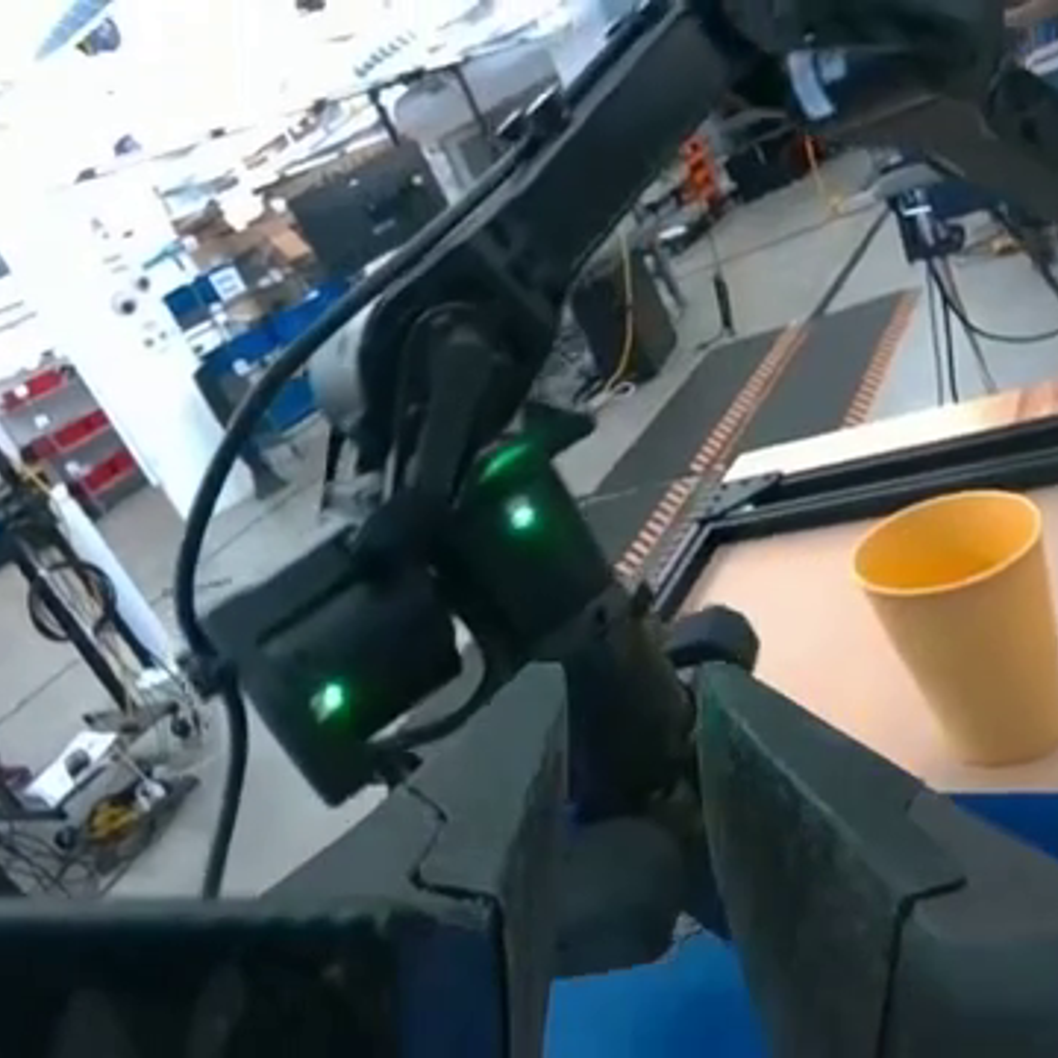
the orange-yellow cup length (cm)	12.5
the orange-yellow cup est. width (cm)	6.6
